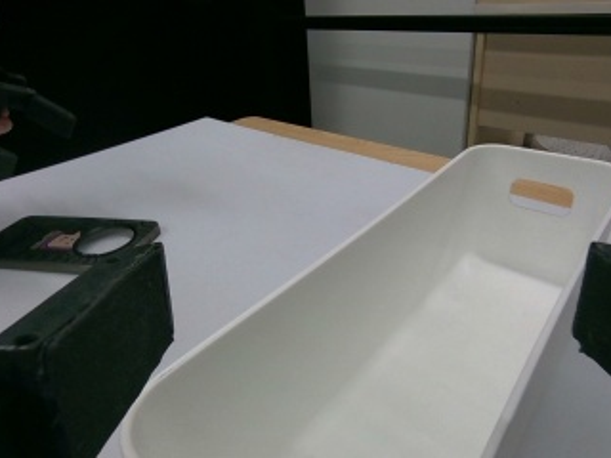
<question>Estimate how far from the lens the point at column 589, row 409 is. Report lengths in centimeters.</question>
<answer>The camera is 20 centimeters from the point at column 589, row 409.</answer>
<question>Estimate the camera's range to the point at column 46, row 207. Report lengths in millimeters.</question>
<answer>It's roughly 500 millimeters from the lens.</answer>
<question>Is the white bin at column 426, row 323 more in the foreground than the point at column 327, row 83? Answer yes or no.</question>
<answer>Yes.</answer>
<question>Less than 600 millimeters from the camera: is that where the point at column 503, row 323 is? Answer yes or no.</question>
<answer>Yes.</answer>
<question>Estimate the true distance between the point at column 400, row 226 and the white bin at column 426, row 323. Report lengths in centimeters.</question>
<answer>I'd say 8 centimeters.</answer>
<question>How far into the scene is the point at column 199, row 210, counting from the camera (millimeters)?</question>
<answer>Its depth is about 453 millimeters.</answer>
